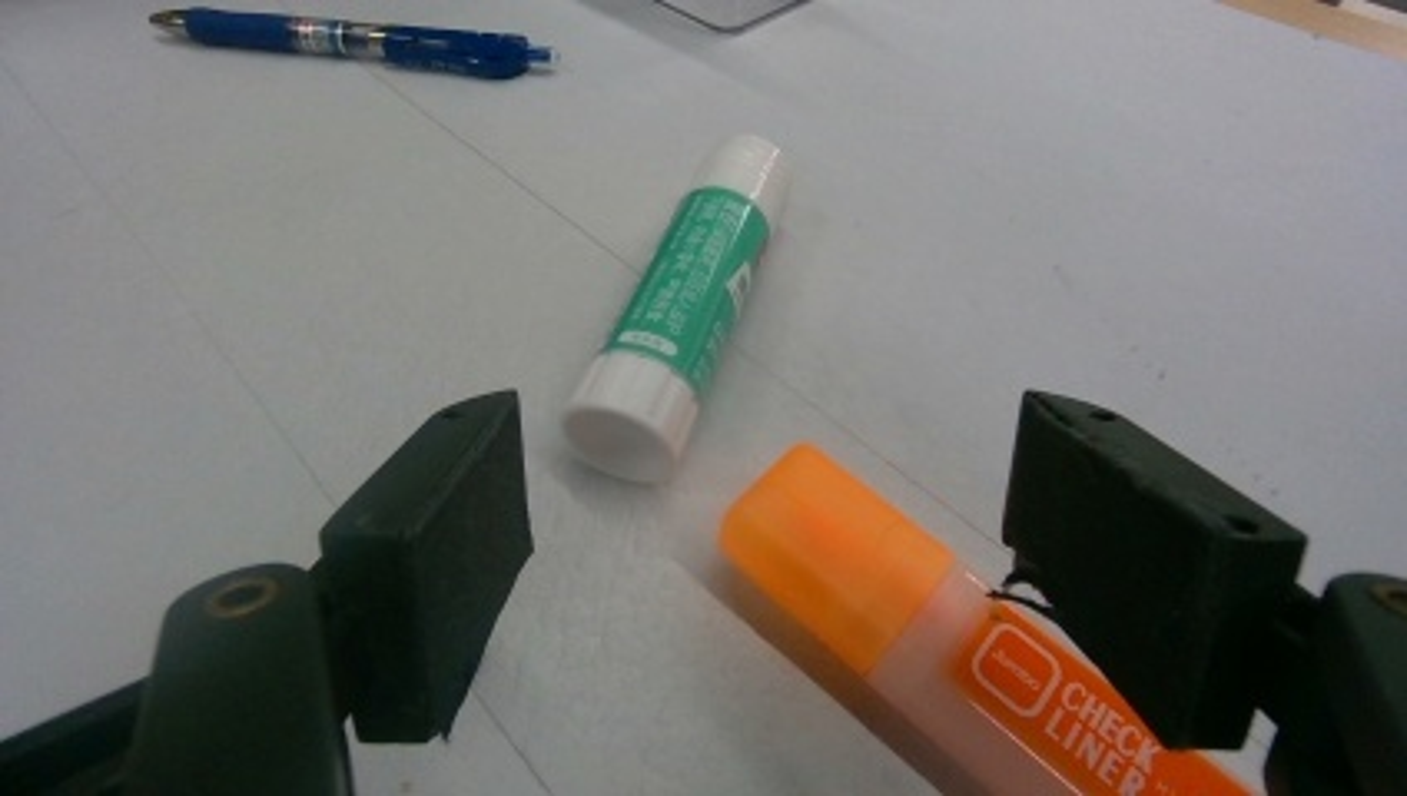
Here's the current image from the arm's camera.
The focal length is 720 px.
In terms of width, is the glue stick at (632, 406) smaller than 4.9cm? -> yes
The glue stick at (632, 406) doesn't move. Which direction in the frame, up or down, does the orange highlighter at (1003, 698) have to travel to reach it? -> up
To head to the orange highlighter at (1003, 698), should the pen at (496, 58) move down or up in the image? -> down
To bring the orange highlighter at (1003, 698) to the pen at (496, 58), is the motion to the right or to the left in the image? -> left
